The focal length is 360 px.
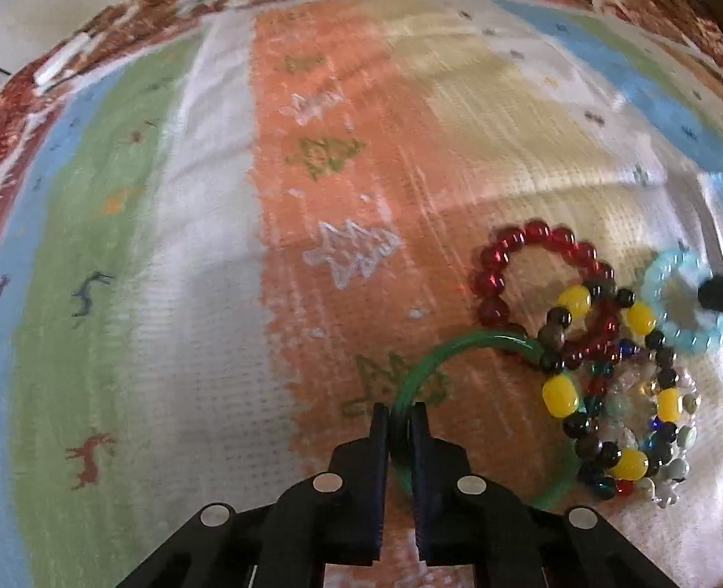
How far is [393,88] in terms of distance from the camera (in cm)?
22.3

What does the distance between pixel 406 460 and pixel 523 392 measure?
5.4cm

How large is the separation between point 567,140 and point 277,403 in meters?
0.221

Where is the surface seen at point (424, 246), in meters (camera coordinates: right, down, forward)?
(0.028, -0.021, 0.158)

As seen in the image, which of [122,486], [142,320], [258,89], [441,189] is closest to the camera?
[122,486]

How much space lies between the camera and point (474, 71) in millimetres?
233

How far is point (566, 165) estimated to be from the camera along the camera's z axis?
0.577 feet

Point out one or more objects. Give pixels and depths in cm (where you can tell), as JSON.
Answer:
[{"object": "green bangle", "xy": [439, 351]}, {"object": "blue bracelet", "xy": [684, 338]}, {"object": "red bead bracelet", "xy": [512, 246]}, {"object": "striped cloth", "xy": [185, 292], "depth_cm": 15.2}, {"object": "black-and-yellow bead bracelet", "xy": [562, 398]}, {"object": "mixed clear bead string", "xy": [631, 404]}]

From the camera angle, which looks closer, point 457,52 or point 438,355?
point 438,355

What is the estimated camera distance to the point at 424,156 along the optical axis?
0.185 meters

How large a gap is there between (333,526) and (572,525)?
0.051 m

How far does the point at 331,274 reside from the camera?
0.153 metres

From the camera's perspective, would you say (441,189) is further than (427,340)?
Yes

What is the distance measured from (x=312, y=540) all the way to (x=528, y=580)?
0.134 feet

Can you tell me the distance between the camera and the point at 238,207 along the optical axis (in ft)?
0.581

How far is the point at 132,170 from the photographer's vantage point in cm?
20.7

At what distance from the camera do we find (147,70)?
0.303 metres

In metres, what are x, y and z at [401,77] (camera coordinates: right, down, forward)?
(0.025, -0.160, 0.231)
